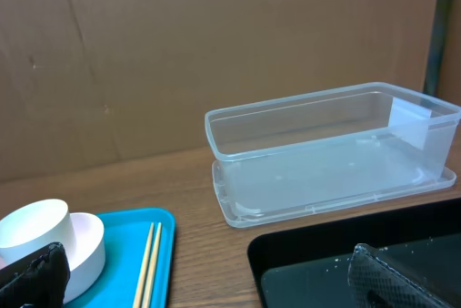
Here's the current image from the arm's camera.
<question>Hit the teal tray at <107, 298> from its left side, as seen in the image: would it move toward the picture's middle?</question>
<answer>yes</answer>
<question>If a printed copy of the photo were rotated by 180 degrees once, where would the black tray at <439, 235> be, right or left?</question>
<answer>left</answer>
